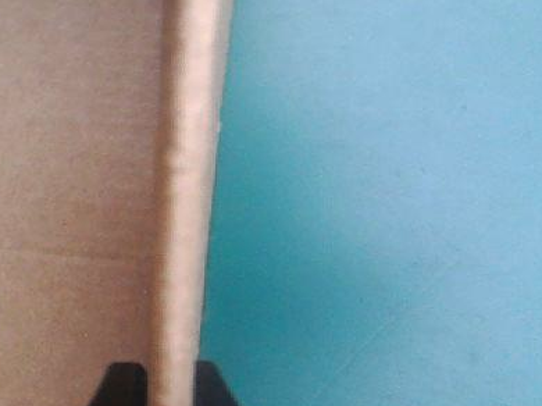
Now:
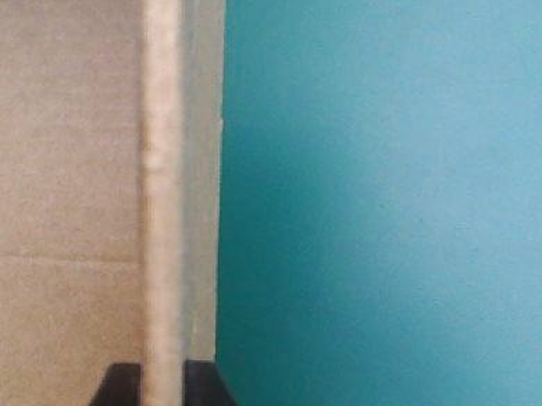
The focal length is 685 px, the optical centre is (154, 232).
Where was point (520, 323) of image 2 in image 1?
out of view
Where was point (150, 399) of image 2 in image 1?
moved
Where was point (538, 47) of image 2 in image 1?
out of view
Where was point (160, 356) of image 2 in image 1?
moved
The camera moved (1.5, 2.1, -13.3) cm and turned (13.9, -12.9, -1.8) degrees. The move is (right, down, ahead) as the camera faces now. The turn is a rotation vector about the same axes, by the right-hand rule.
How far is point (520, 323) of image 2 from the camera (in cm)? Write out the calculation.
Same point in image 1: out of view, so can't triangulate
Estimated depth ≈ 25.7 cm
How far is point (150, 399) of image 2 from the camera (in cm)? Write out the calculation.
Same point in image 1: it moved, so can't triangulate
Estimated depth ≈ 9.5 cm
